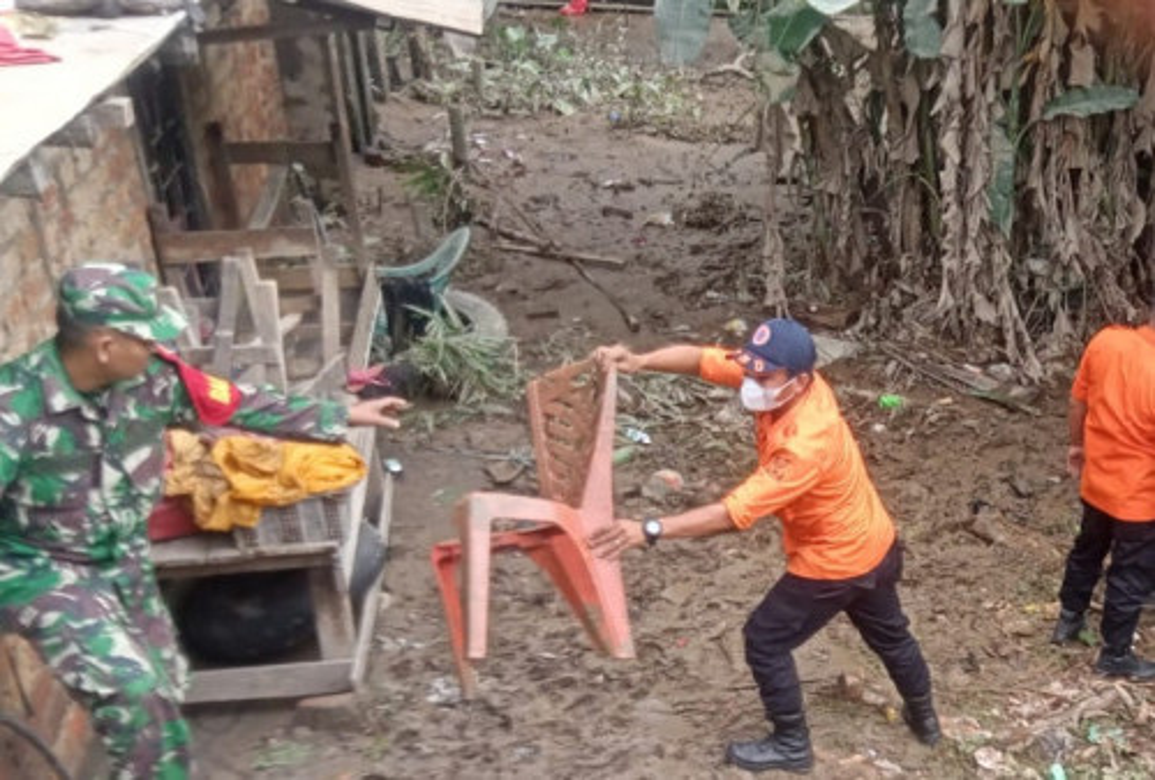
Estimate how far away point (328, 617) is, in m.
4.590
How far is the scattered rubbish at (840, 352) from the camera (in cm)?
753.9
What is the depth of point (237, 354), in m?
4.742
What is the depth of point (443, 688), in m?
4.879
